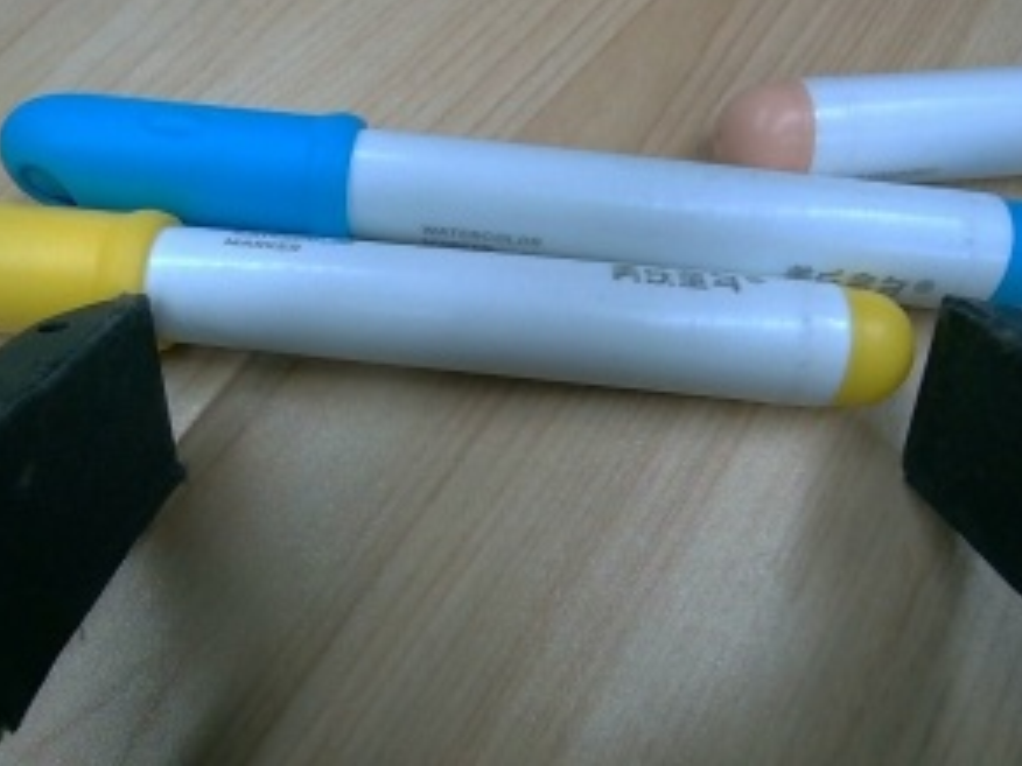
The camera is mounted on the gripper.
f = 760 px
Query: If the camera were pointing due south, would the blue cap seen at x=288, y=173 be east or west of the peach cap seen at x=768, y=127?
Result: East
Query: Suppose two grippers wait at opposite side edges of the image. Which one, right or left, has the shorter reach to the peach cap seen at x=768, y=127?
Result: Right
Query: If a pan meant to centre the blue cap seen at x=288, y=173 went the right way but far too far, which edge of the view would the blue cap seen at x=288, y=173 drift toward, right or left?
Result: Right
